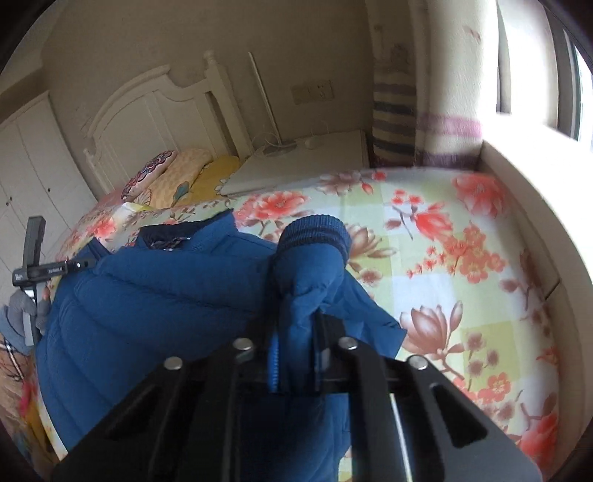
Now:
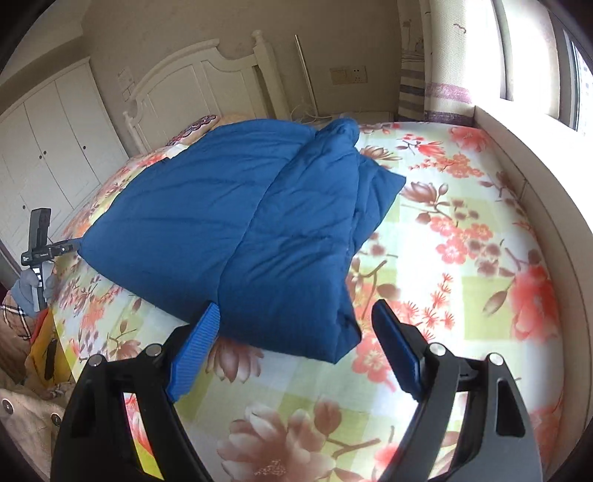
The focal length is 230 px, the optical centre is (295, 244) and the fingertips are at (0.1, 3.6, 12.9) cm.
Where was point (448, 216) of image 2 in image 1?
[459, 374]
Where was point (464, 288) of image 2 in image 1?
out of view
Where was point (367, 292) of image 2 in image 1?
out of view
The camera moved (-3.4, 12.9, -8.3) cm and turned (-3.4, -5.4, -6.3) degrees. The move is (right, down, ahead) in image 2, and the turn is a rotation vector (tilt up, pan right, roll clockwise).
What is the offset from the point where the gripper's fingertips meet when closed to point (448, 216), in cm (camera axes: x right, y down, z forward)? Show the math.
In image 1: (459, 374)
Lens distortion: too large to triangulate
Depth ≈ 19.1 cm
Right of the camera ≈ 15.2 cm
Down from the camera ≈ -2.8 cm
From the fingertips = (right, down, depth) - fingertips = (15.2, -2.8, 19.1) - (0.1, 3.6, 12.9) = (15.1, -6.4, 6.2) cm
Between the fingers? no
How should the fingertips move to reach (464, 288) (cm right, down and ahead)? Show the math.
In image 1: out of view, so can't triangulate
Depth ≈ 13.8 cm
Right of the camera ≈ 12.9 cm
Down from the camera ≈ 3.3 cm
From the fingertips = (right, down, depth) - fingertips = (12.9, 3.3, 13.8) - (0.1, 3.6, 12.9) = (12.8, -0.3, 0.9) cm
Between the fingers? no
